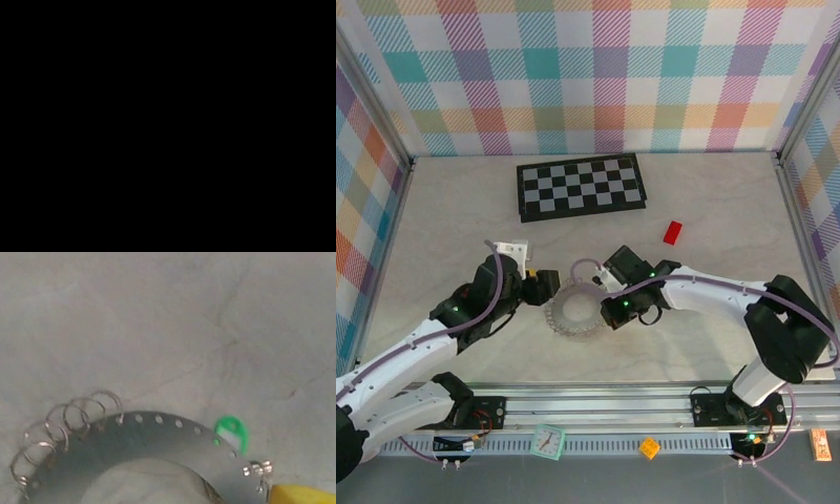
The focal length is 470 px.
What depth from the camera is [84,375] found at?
10.50 inches

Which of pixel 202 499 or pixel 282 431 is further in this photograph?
pixel 282 431

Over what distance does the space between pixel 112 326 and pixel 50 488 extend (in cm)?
10.4

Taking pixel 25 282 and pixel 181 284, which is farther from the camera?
pixel 181 284

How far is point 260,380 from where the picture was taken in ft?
1.071

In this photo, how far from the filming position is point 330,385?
1.170 feet

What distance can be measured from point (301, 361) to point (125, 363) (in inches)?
5.58

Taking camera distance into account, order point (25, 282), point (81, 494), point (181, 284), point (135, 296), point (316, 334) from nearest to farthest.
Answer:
1. point (81, 494)
2. point (25, 282)
3. point (135, 296)
4. point (181, 284)
5. point (316, 334)

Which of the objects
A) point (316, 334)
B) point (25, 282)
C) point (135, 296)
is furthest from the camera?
point (316, 334)

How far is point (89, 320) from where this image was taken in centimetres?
28.1

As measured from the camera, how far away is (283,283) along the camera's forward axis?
37.4 cm

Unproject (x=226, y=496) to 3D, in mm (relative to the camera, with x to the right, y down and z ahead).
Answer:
(33, 67, 280)

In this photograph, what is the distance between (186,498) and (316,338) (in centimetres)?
17.3

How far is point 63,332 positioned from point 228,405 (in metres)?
0.115

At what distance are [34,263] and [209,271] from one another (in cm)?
13.1

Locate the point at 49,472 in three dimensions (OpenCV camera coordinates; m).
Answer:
(-0.061, 0.048, 0.239)

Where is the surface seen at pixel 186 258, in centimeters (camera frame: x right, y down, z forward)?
(1.4, -8.7, 33.7)

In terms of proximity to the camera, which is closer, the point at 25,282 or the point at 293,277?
the point at 25,282

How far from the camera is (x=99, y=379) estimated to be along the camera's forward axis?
0.885 ft

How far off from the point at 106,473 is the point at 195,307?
13.3 cm

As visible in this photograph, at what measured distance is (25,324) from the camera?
0.853 ft

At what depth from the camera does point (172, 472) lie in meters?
0.272

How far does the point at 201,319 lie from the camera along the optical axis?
0.322 meters
